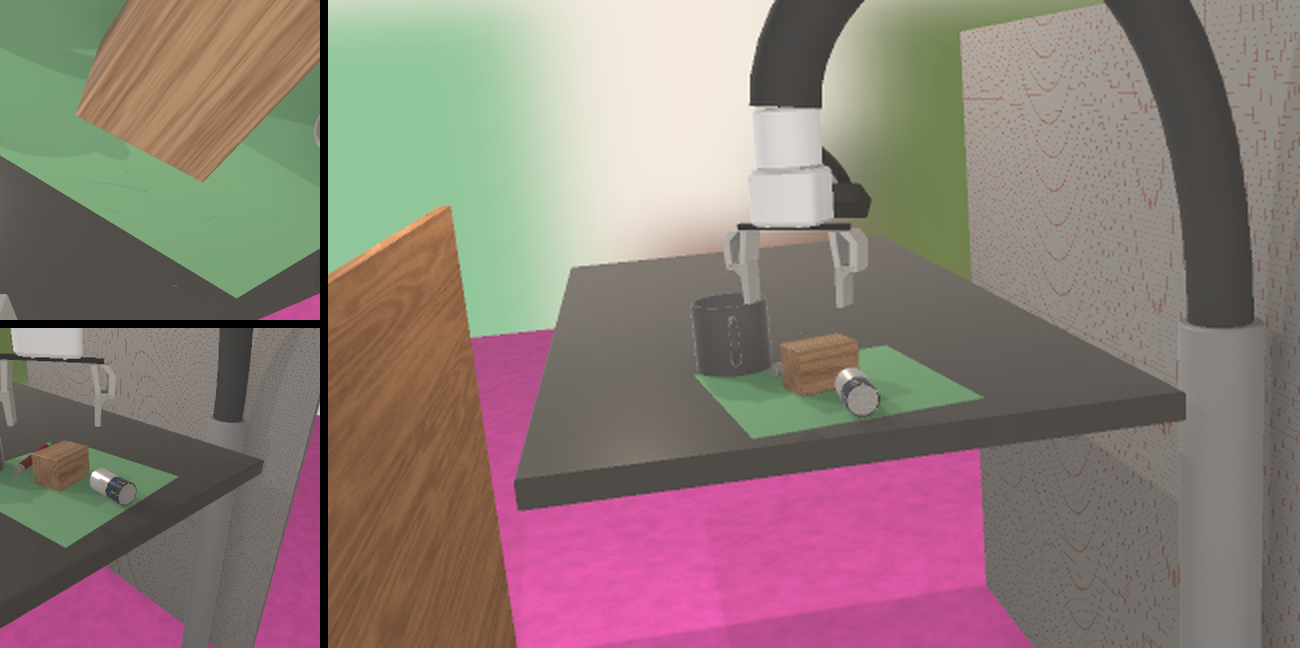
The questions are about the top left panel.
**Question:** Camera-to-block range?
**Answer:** roughly 0.141 m

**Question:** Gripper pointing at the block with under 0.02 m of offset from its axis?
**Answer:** no

